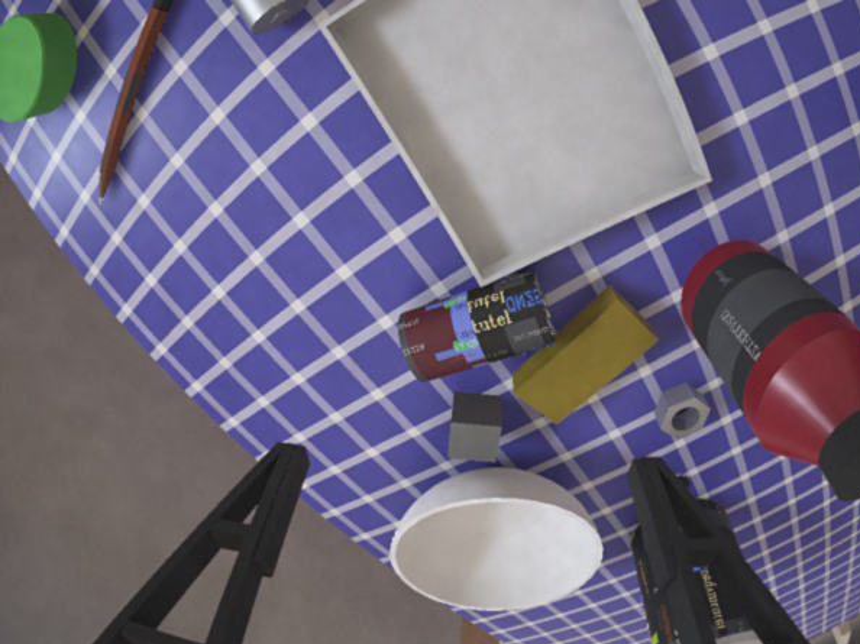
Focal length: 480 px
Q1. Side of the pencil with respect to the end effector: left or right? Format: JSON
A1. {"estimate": "left"}

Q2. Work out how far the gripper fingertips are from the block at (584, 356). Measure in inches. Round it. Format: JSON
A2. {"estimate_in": 5}

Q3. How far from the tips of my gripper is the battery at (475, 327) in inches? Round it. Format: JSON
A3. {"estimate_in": 4}

